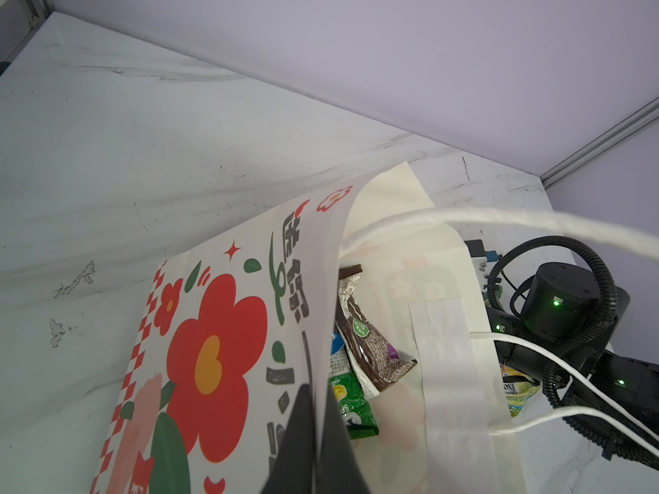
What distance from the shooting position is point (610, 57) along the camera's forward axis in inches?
21.59

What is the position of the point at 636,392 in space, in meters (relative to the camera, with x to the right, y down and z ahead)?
(0.268, 0.119, 0.258)

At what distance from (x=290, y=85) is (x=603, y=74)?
2.073 feet

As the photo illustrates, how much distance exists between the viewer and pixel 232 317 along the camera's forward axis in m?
0.15

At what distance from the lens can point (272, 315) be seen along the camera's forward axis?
12.4 centimetres

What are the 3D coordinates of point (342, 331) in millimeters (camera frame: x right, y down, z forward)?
(10, 68, 241)

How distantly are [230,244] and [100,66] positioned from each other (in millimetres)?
460

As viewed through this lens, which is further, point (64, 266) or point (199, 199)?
point (199, 199)

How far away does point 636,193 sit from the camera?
2.124 ft

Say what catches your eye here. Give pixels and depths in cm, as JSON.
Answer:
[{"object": "paper bag", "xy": [228, 341], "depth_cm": 14.5}]

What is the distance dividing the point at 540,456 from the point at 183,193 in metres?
0.64

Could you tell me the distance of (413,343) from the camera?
245mm

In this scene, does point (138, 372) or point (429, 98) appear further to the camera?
point (429, 98)

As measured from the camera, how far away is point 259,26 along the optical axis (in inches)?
19.19

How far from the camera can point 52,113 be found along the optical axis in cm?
36.1

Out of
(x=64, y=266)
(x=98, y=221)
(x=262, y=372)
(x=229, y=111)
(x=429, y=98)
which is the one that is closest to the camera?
(x=262, y=372)

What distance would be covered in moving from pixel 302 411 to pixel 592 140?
95.8cm

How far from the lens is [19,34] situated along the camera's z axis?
0.39 meters
